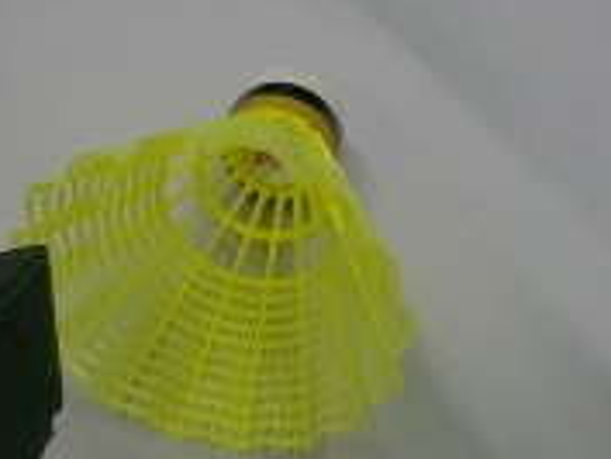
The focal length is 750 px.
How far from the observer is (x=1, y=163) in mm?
177

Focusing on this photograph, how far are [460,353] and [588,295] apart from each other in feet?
0.114

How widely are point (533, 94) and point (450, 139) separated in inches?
1.25

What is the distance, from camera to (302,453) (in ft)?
0.462

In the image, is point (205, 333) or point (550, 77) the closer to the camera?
point (205, 333)

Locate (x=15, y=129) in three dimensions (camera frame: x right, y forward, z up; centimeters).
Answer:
(-7.1, 18.4, 2.5)

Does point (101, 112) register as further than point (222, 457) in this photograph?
Yes

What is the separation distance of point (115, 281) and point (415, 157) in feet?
0.275

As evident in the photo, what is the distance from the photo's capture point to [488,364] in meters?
0.155

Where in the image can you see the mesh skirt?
[233, 274]

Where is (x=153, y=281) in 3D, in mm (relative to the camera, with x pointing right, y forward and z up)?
(-30, 149, -10)

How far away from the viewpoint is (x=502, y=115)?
200mm

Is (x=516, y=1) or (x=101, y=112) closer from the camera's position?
(x=101, y=112)

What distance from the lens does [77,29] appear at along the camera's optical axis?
208mm

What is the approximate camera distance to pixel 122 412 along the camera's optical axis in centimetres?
14.2

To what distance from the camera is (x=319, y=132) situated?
0.515ft

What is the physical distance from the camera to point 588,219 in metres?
0.181

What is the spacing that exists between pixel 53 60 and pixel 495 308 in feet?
0.428
